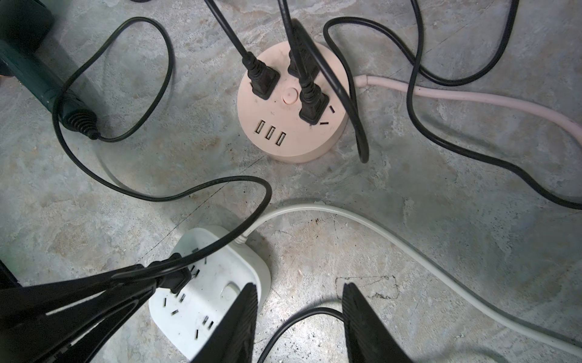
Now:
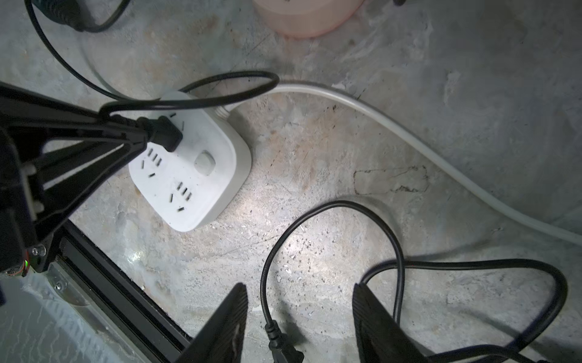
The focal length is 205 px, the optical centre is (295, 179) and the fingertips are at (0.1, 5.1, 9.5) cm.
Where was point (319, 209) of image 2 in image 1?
[306, 314]
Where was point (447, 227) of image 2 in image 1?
[418, 333]
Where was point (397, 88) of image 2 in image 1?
[367, 209]
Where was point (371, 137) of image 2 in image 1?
[348, 247]
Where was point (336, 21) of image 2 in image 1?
[317, 155]
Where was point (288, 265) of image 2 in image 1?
out of view
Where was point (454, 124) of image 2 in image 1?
[414, 241]
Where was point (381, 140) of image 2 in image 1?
[357, 250]
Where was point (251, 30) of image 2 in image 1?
[248, 151]
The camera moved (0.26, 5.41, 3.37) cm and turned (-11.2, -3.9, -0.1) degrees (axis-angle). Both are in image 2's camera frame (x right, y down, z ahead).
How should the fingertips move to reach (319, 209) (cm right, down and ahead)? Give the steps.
Same point in image 1: (306, 314)
Lens distortion: small, but non-square pixels can throw off triangulation
Depth ≈ 17.3 cm
Right of the camera ≈ 2.1 cm
Down from the camera ≈ 2.4 cm
From the fingertips = (right, down, depth) - fingertips = (2.1, 2.4, 17.3) - (0.1, 5.1, 9.5) = (2.0, -2.7, 7.8) cm
Between the fingers? no
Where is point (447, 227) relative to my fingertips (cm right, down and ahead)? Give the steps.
Same point in image 1: (418, 333)
Lens distortion: small, but non-square pixels can throw off triangulation
Depth ≈ 15.5 cm
Right of the camera ≈ 11.5 cm
Down from the camera ≈ 3.4 cm
From the fingertips = (right, down, depth) - fingertips = (11.5, 3.4, 15.5) - (0.1, 5.1, 9.5) = (11.4, -1.7, 6.0) cm
Between the fingers? no
